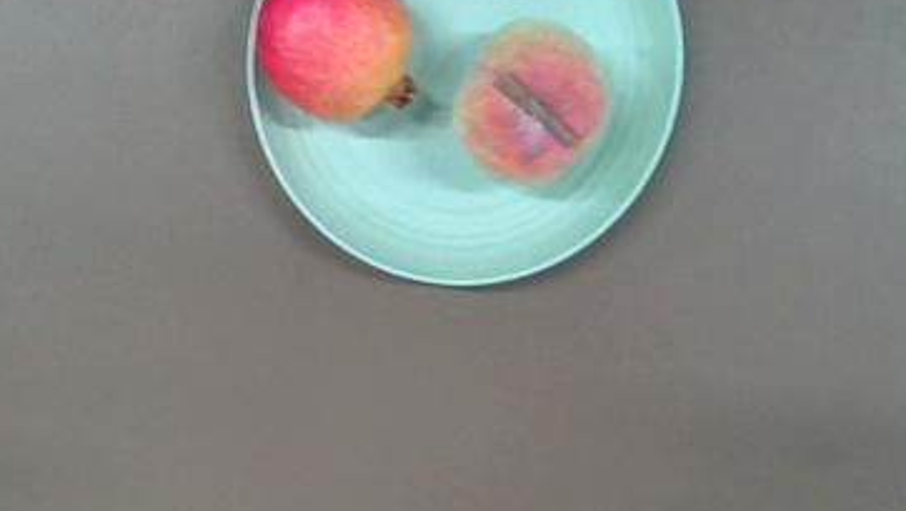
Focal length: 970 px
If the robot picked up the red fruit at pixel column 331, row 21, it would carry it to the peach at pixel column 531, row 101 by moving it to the right in the frame.
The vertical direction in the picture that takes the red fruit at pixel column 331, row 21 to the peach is down.
